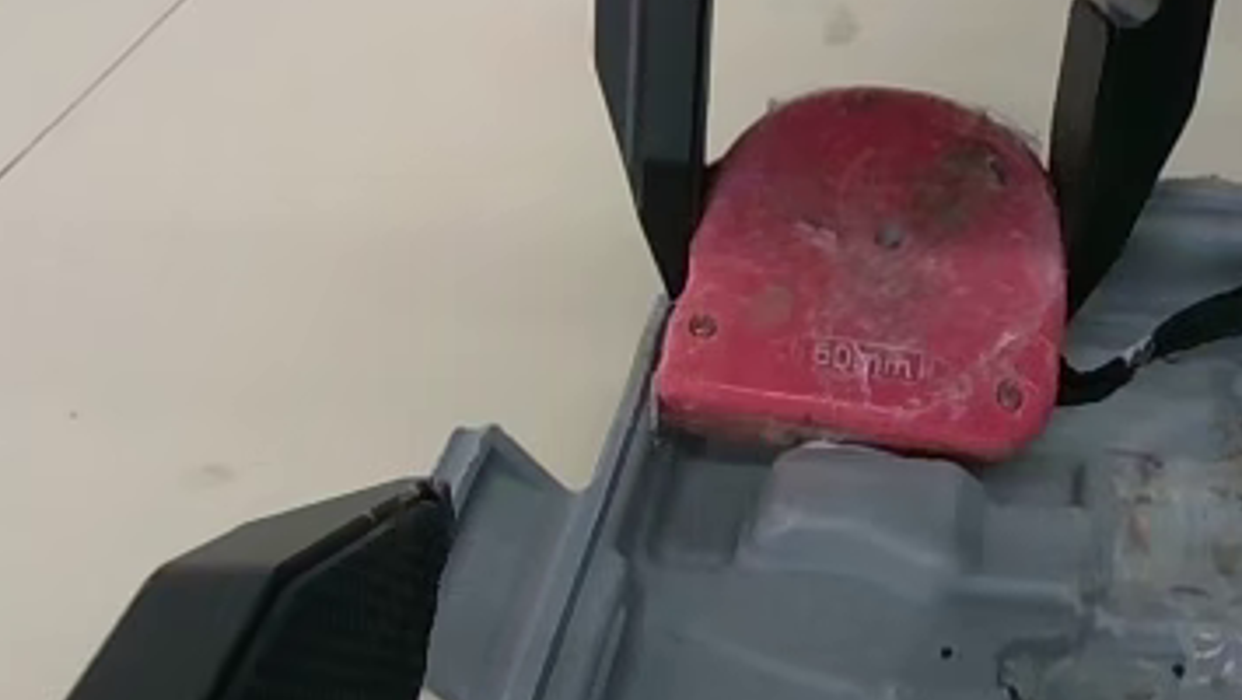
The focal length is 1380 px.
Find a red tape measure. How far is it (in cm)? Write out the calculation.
Pixel: (865, 295)
Edges: (692, 251), (1068, 288)
Size in pixels = √((1068 - 692)² + (288 - 251)²) = 378 px
True size ≈ 5.6 cm
Distance = focal length · true size / size in pixels = 1380 · 5.6 / 378 = 20.4 cm
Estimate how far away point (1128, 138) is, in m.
0.199
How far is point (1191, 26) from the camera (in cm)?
19.2
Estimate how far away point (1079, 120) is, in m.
0.204
